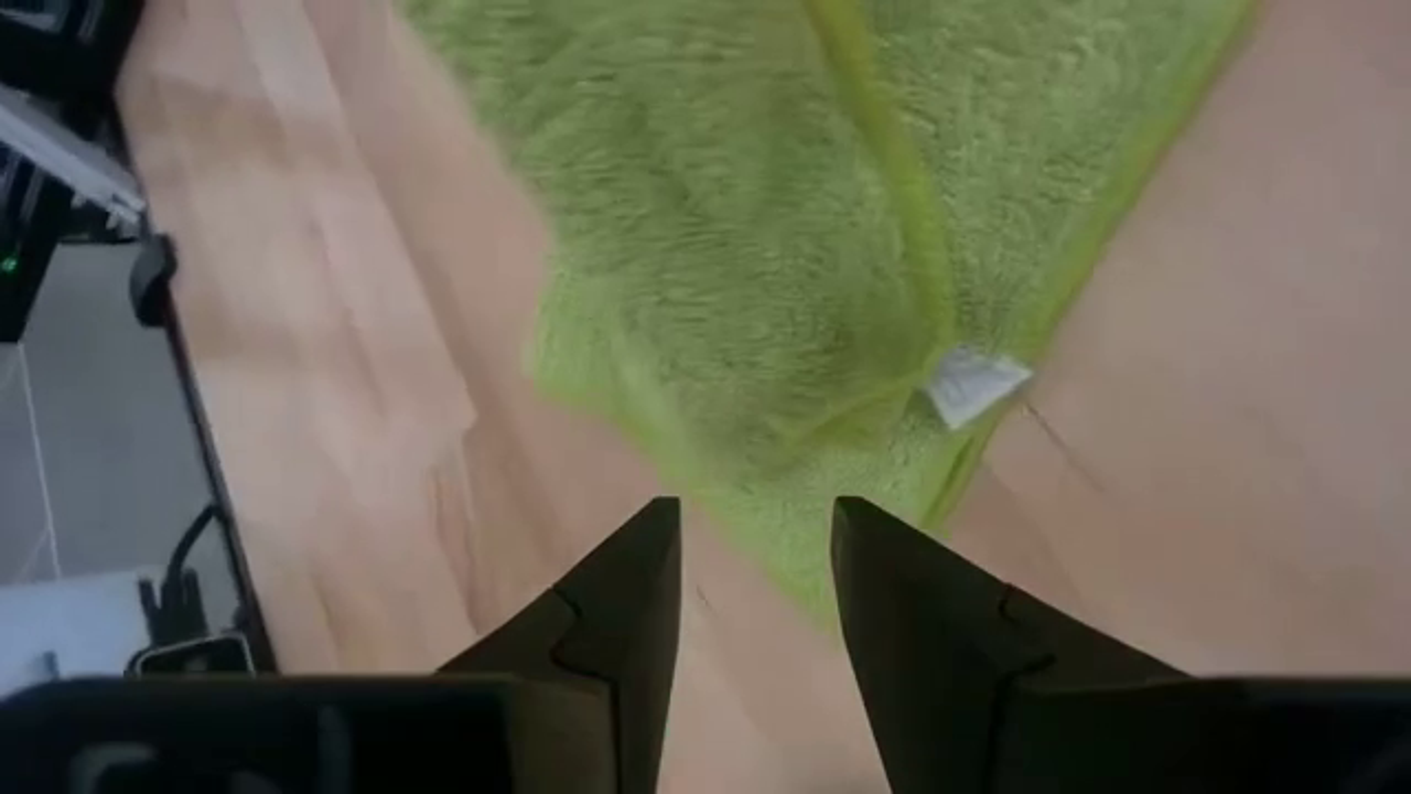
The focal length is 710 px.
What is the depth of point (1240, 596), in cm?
13.3
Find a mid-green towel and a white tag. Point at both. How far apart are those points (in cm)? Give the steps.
Mid-green towel: pixel (834, 175), depth ≈ 16.9 cm
White tag: pixel (973, 382), depth ≈ 16.0 cm
Difference across the image ≈ 5.8 cm
Depth difference = 16.9 − 16.0 = 0.9 cm
Straight-line distance = √(difference across the image² + depth difference²) = √(5.8² + 0.9²) = 5.9 cm
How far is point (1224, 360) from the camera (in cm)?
13.4
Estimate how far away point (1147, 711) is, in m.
0.044
